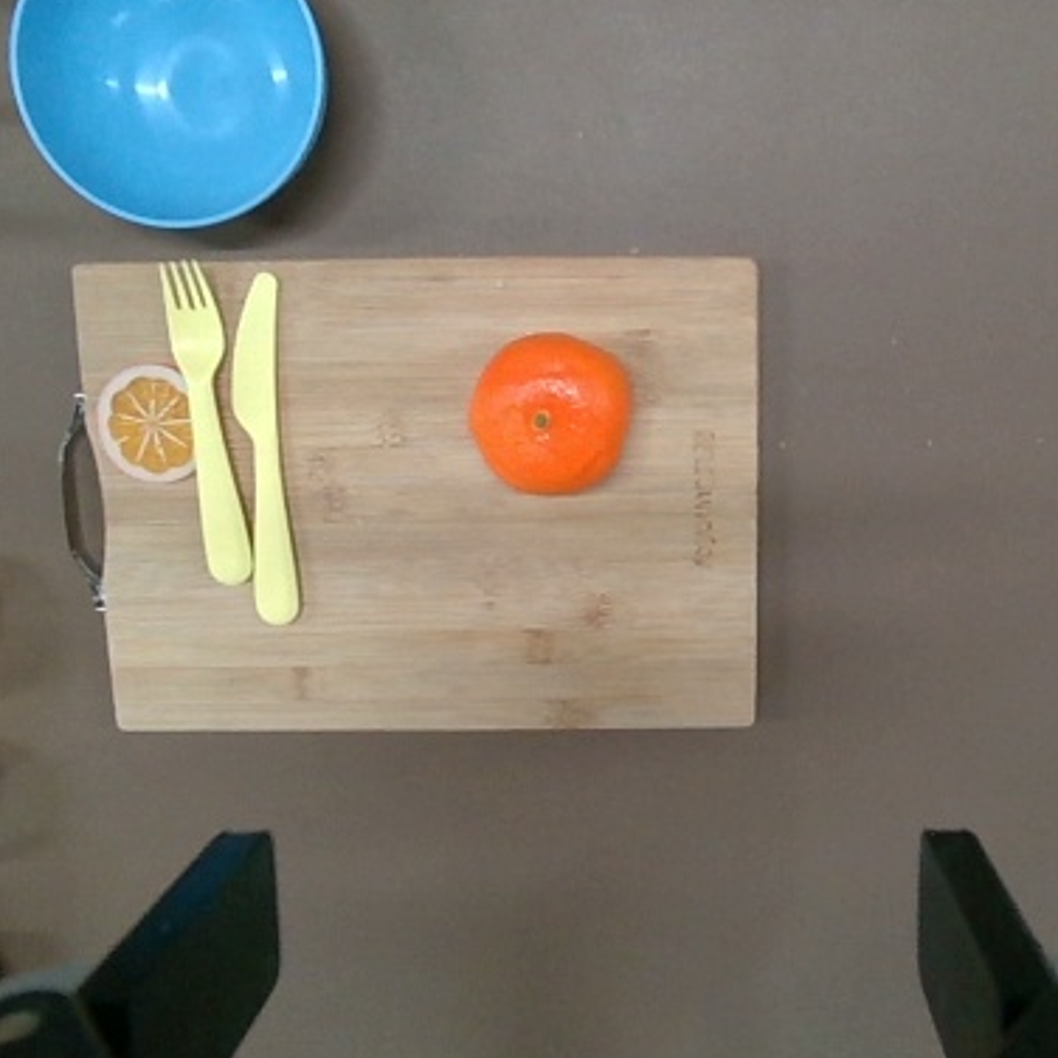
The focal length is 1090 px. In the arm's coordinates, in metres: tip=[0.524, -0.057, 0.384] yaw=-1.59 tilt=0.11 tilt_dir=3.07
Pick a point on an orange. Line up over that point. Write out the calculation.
Orange: pixel (552, 400)
Where the gripper would land: (653, 420)
Gap right in the image ≈ -0.042 m
Gap up in the image ≈ 0.018 m
Image right, in the arm's axes = (cos(yaw), sin(yaw)) = (cos(-1.59), sin(-1.59)) = (-0.019, -1.000)
Image up, in the arm's axes = (-sin(yaw), cos(yaw)) = (1.000, -0.019)
Move = gap right × image right + gap up × image up = -0.042 × (-0.019, -1.000) + 0.018 × (1.000, -0.019) = (0.019, 0.042) m
New position = tip + move = (0.524, -0.057) + (0.019, 0.042) = (0.543, -0.015) m
Length of the move = √(0.019² + 0.042²) = 0.046 m
Lined up before moving (within 0.02 m)? 0.046 ≥ 0.02, so no
